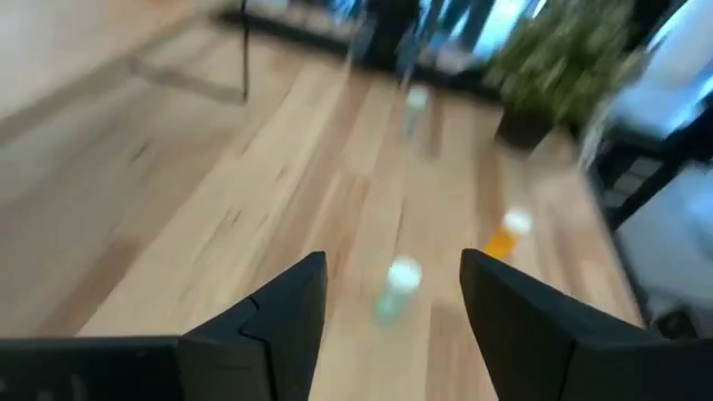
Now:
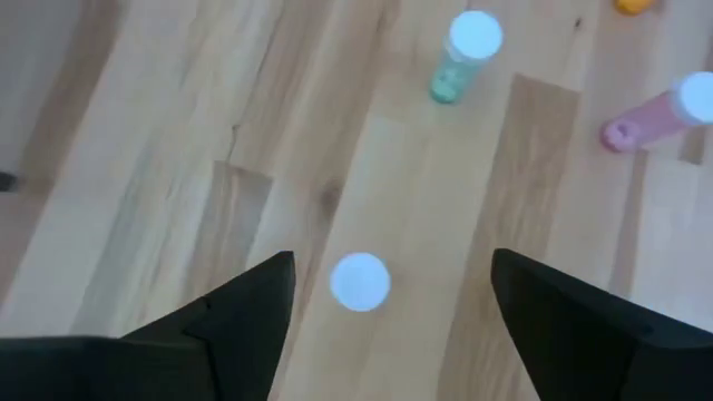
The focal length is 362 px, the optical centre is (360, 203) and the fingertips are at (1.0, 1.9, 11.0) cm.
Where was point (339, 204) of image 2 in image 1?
out of view
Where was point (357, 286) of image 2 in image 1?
out of view
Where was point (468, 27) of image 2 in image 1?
[401, 269]
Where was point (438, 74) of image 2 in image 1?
[379, 301]
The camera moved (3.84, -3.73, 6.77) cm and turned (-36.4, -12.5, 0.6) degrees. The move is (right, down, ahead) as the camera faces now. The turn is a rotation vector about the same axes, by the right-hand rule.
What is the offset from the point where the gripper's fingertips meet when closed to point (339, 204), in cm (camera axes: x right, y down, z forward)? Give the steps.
Match in image 1: out of view, so can't triangulate
Estimated depth ≈ 23.0 cm
Right of the camera = (x - centre x) · depth / focal length = (339 - 360) · 23.0 / 362 = -1.3 cm
Down from the camera = (y - centre y) · depth / focal length = (204 - 203) · 23.0 / 362 = 0.1 cm
From the fingertips = (right, down, depth) - fingertips = (-1.3, 0.1, 23.0) - (1.0, 1.9, 11.0) = (-2.3, -1.8, 12.0) cm
Between the fingers? no
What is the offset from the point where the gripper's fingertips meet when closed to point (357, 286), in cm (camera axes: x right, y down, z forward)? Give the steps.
Match in image 1: out of view, so can't triangulate
Estimated depth ≈ 16.3 cm
Right of the camera = (x - centre x) · depth / focal length = (357 - 360) · 16.3 / 362 = -0.1 cm
Down from the camera = (y - centre y) · depth / focal length = (286 - 203) · 16.3 / 362 = 3.7 cm
From the fingertips = (right, down, depth) - fingertips = (-0.1, 3.7, 16.3) - (1.0, 1.9, 11.0) = (-1.1, 1.8, 5.3) cm
Between the fingers? no
